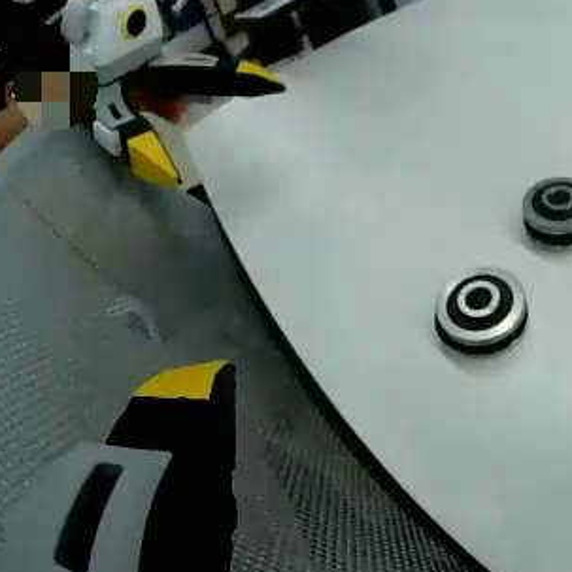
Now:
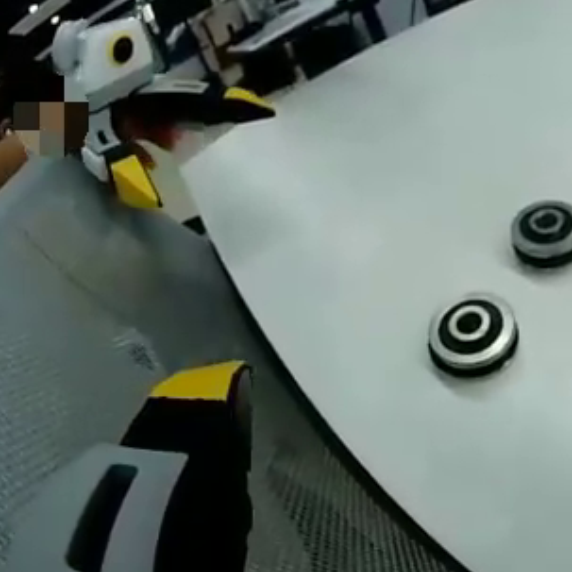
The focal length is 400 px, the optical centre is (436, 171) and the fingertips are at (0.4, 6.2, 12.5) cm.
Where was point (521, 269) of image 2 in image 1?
[532, 244]
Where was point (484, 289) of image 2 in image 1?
[494, 264]
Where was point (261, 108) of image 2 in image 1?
[271, 83]
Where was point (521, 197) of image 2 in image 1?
[533, 174]
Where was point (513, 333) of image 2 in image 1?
[523, 311]
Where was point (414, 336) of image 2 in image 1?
[420, 310]
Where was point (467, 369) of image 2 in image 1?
[474, 346]
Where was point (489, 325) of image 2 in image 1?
[499, 302]
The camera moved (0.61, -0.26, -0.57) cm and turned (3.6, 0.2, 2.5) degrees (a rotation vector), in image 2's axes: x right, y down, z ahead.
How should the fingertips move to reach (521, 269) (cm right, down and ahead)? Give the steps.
In image 1: (532, 244)
Lens distortion: too large to triangulate
Depth ≈ 22.2 cm
Right of the camera ≈ 4.9 cm
Down from the camera ≈ 5.6 cm
From the fingertips = (right, down, depth) - fingertips = (4.9, 5.6, 22.2) - (0.4, 6.2, 12.5) = (4.5, -0.6, 9.7) cm
Between the fingers? no
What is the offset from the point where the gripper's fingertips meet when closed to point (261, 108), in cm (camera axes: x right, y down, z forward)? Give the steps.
In image 1: (271, 83)
Lens distortion: too large to triangulate
Depth ≈ 29.4 cm
Right of the camera ≈ -13.9 cm
Down from the camera ≈ -5.0 cm
From the fingertips = (right, down, depth) - fingertips = (-13.9, -5.0, 29.4) - (0.4, 6.2, 12.5) = (-14.3, -11.2, 16.9) cm
Between the fingers? no
